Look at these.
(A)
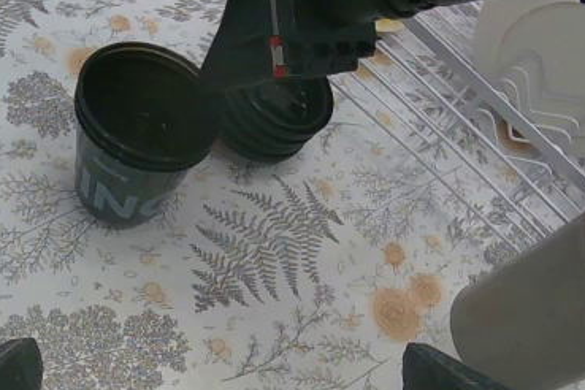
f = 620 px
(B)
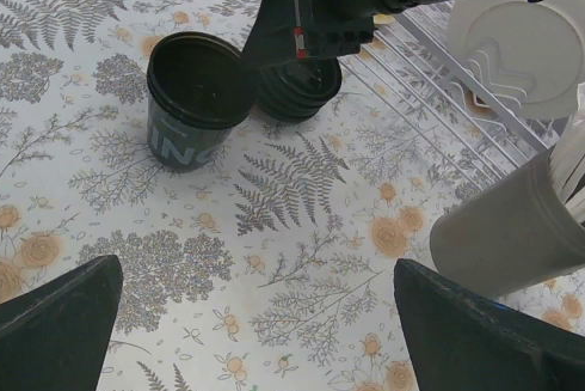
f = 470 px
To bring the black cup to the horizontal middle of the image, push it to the right.
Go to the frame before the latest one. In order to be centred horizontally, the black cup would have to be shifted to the right.
